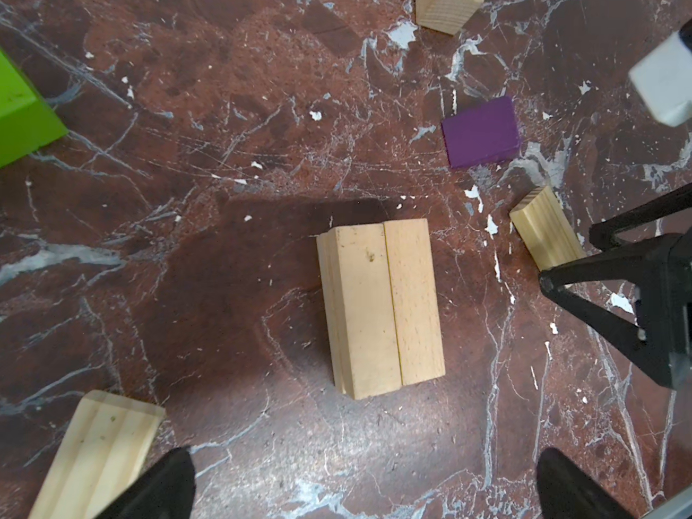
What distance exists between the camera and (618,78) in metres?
0.28

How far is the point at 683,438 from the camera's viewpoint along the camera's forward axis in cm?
27.5

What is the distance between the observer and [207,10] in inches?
7.27

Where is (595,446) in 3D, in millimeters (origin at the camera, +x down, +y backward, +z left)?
(126, -243, -181)

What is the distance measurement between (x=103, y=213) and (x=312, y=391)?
0.404ft

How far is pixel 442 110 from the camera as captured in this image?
224 millimetres

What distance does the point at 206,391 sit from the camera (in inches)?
6.70

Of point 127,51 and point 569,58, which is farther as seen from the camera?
point 569,58

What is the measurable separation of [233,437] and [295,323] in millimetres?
57

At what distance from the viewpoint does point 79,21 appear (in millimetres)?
167

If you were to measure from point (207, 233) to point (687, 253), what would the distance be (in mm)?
208

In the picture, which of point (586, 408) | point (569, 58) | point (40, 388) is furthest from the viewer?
point (569, 58)

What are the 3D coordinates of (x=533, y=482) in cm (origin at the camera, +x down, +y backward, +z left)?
(13.7, -22.4, -12.4)

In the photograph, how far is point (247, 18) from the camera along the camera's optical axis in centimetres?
19.0

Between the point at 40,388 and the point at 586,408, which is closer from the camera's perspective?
the point at 40,388

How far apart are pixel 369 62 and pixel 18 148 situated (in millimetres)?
168

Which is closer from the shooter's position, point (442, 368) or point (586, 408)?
point (442, 368)

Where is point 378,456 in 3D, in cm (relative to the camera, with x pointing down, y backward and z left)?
(10.1, -19.3, -1.8)

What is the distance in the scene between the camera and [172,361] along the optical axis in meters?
0.17

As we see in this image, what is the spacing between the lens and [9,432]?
148mm

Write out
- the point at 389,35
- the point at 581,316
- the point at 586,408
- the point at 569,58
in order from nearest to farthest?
the point at 581,316
the point at 389,35
the point at 586,408
the point at 569,58

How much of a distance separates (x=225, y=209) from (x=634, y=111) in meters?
0.33

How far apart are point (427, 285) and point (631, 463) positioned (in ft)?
0.76
